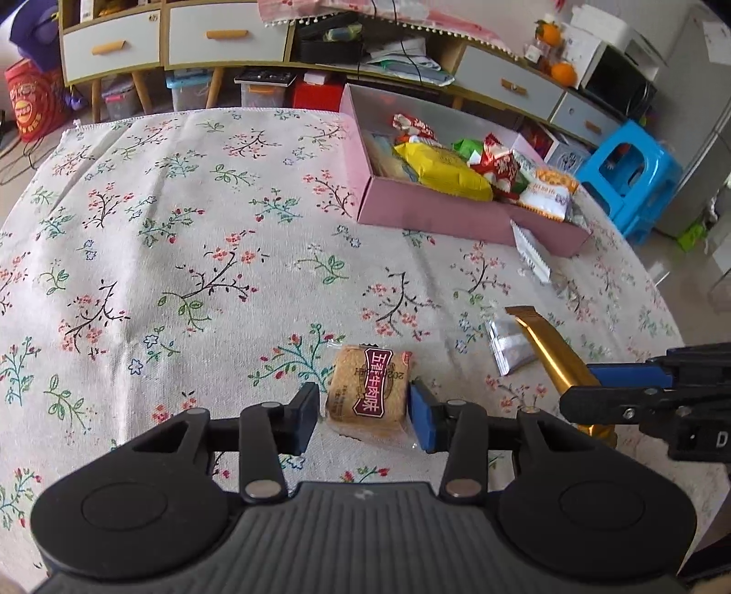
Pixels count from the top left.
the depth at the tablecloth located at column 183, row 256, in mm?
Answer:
202 mm
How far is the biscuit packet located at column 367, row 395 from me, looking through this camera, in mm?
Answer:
142 mm
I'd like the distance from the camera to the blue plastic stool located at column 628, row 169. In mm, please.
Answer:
1160 mm
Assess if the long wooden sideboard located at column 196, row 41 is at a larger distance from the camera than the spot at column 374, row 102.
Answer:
yes
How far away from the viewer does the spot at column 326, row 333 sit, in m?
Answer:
0.196 m
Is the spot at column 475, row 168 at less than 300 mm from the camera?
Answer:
yes
